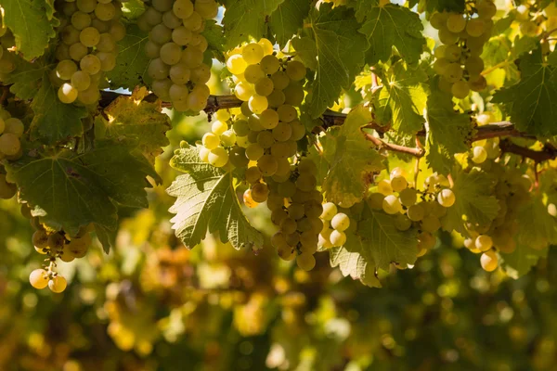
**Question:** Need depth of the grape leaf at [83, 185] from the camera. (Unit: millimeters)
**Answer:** 856 mm

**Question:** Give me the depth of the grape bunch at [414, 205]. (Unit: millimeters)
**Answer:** 1021 mm

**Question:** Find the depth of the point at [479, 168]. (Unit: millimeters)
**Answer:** 1075 mm

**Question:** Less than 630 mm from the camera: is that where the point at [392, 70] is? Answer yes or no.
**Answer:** no

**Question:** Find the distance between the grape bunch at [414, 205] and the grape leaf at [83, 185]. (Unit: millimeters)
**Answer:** 308 mm

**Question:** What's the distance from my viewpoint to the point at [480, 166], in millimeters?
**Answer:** 1077 mm

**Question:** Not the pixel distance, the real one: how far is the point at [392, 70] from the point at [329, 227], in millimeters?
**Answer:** 147 mm

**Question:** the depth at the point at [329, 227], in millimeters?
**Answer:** 1011 mm

